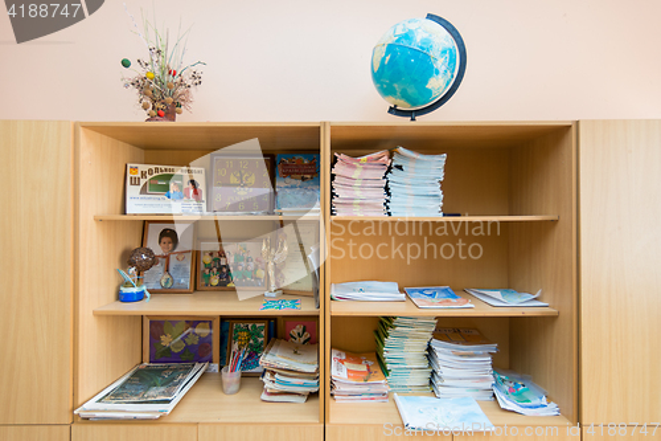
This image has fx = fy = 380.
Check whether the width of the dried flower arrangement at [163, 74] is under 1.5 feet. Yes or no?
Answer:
Yes.
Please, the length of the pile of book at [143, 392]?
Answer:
Approx. 1.5 feet.
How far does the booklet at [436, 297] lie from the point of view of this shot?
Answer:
Approx. 4.4 feet.
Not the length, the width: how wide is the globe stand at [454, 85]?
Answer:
Approx. 0.8 feet.
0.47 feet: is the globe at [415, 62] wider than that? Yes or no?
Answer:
Yes.
